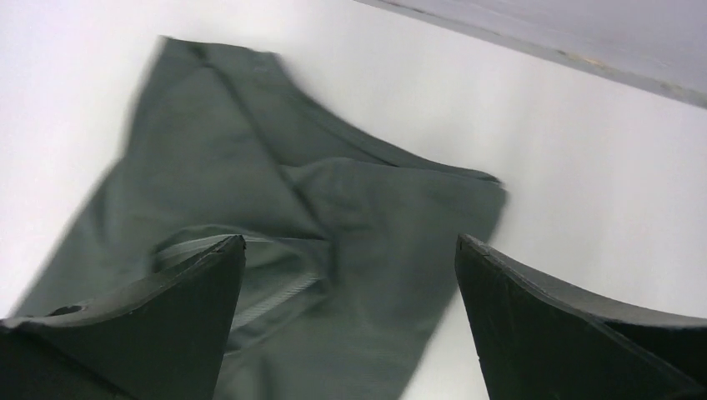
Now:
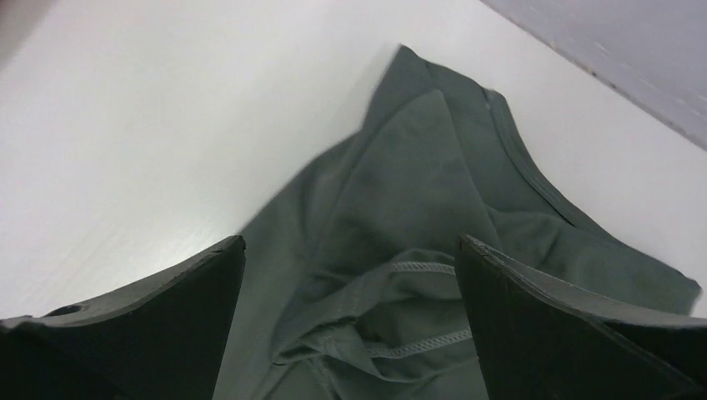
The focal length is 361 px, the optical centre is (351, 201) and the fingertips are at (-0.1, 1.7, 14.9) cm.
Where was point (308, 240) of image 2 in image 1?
[110, 247]
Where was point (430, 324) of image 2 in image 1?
[246, 294]
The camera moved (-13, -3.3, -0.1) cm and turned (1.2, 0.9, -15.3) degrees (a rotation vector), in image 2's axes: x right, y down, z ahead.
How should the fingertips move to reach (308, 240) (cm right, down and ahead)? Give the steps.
Same point in image 1: (110, 247)
Lens distortion: small
Corrected for the turn = (110, 247) rotated by (-1.2, -0.9, 15.3) degrees = (97, 188)
Disparity in x = 97 - 308 = -211 px
Pixels from centre = 97 - 351 = -254 px
Depth = (focal length * move right - pixels from centre * move ahead) / disparity = (361 * (-13) - (-254) * (-0.1)) / (-211) = (-4693 - 25.4) / (-211) = -4718.4 / (-211) = 22.4 cm
Right of the camera = (x - centre x) * depth / focal length = (308 - 351) * 22.4 / 361 = -2.7 cm
Down from the camera = (y - centre y) * depth / focal length = (240 - 201) * 22.4 / 361 = 2.4 cm
From the fingertips = (right, down, depth) - fingertips = (-2.7, 2.4, 22.4) - (-0.1, 1.7, 14.9) = (-2.6, 0.7, 7.5) cm
Between the fingers? no
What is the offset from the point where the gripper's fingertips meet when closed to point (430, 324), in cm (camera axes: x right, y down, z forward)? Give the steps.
Same point in image 1: (246, 294)
Lens distortion: small
Corrected for the turn = (246, 294) rotated by (-1.2, -0.9, 15.3) degrees = (217, 270)
Disparity in x = 217 - 430 = -213 px
Pixels from centre = 217 - 351 = -134 px
Depth = (focal length * move right - pixels from centre * move ahead) / disparity = (361 * (-13) - (-134) * (-0.1)) / (-213) = (-4693 - 13.4) / (-213) = -4706.4 / (-213) = 22.1 cm
Right of the camera = (x - centre x) * depth / focal length = (430 - 351) * 22.1 / 361 = 4.8 cm
Down from the camera = (y - centre y) * depth / focal length = (324 - 201) * 22.1 / 361 = 7.5 cm
From the fingertips = (right, down, depth) - fingertips = (4.8, 7.5, 22.1) - (-0.1, 1.7, 14.9) = (4.9, 5.8, 7.2) cm
Between the fingers? no
